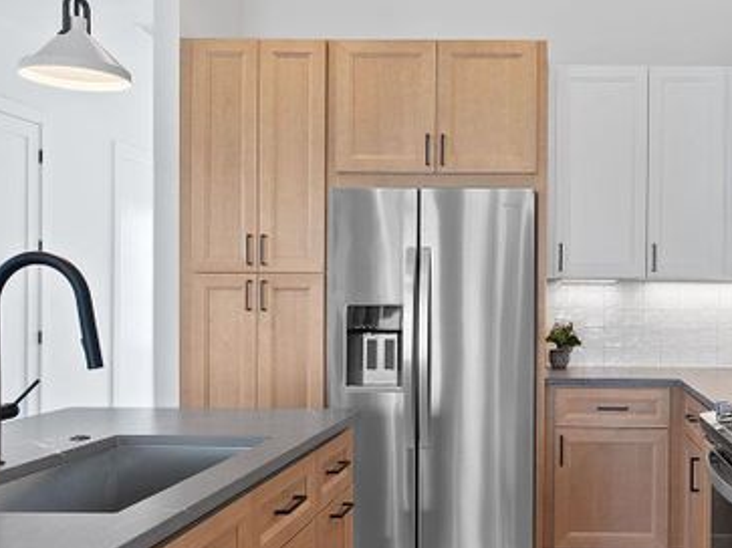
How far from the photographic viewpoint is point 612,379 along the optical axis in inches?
146

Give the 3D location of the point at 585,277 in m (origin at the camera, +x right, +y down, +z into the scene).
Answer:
(1.09, 0.01, 4.09)

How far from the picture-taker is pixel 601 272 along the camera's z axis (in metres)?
4.05

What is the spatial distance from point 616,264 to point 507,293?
0.67 meters

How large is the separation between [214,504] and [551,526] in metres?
2.55

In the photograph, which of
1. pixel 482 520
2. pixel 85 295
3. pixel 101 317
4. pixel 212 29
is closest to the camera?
pixel 85 295

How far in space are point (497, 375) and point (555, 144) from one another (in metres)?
1.20

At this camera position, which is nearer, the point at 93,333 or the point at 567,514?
the point at 93,333

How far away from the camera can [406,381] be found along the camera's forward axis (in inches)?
150

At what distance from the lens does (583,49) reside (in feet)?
14.3

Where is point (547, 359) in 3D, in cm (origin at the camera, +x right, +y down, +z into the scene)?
(88, 41, 401)

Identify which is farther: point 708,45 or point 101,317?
point 101,317

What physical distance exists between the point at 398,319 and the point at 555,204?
0.98 m

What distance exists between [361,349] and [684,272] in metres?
1.59

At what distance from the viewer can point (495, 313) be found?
3.75m

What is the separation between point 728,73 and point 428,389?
2.10 m

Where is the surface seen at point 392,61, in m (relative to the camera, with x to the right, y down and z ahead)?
(0.14, -0.96, 3.97)

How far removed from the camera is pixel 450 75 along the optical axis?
3916 mm

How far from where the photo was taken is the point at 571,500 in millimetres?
3783

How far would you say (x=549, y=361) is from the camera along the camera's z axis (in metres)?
4.10

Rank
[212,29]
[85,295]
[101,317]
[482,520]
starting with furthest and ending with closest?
[101,317] > [212,29] > [482,520] > [85,295]

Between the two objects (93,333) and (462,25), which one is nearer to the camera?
(93,333)

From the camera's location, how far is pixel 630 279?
409 centimetres
